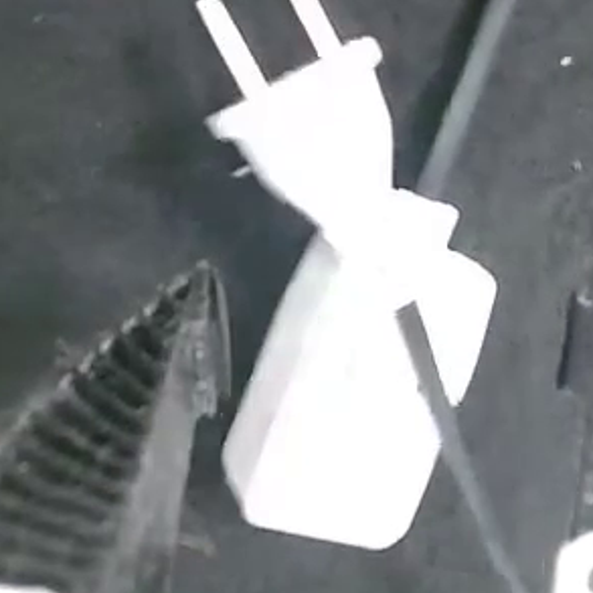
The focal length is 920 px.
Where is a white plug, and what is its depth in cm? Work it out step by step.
Pixel: (332, 440)
Edge pixels: (340, 44), (369, 547)
Size in pixels = √((369 - 340)² + (547 - 44)²) = 504 px
Real size ≈ 8.4 cm
Distance from the camera = focal length · real size / size in pixels = 920 · 8.4 / 504 = 15.3 cm
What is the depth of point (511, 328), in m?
0.174
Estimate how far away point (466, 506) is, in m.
0.182
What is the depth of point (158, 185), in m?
0.148
